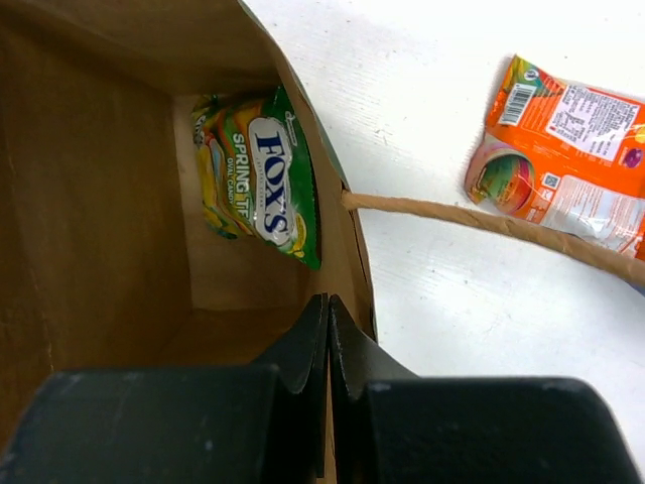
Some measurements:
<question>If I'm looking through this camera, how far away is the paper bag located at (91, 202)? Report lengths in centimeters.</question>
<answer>23.1 centimeters</answer>
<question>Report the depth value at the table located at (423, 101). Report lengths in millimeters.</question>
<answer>357 millimeters</answer>
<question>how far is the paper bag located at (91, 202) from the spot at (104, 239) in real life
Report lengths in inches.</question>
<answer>1.0 inches</answer>
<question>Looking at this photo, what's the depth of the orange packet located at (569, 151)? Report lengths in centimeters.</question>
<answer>31.9 centimeters</answer>
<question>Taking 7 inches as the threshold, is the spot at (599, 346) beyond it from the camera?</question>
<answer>yep</answer>
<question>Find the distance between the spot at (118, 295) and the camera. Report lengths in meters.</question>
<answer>0.259 meters</answer>
